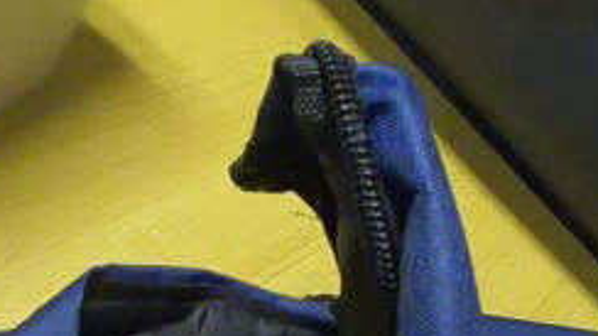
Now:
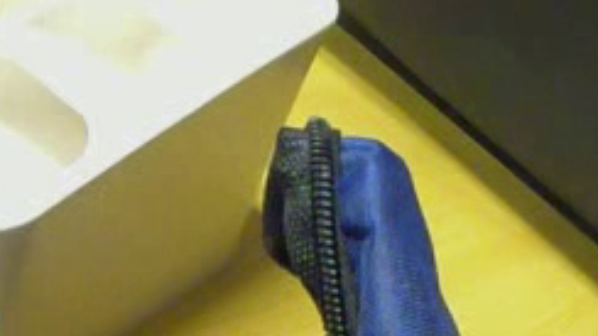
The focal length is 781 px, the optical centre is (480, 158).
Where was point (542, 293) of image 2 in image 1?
hidden
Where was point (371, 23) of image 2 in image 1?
out of view
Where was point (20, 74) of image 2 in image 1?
out of view
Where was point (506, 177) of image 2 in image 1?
[353, 10]
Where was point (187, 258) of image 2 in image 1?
out of view
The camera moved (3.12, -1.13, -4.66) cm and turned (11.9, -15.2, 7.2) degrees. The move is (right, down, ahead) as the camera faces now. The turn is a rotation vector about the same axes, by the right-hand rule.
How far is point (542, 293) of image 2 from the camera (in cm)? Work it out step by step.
Match in image 1: hidden, so can't triangulate
Depth ≈ 56.5 cm
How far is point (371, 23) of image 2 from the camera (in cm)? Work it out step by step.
Match in image 1: out of view, so can't triangulate
Depth ≈ 66.7 cm
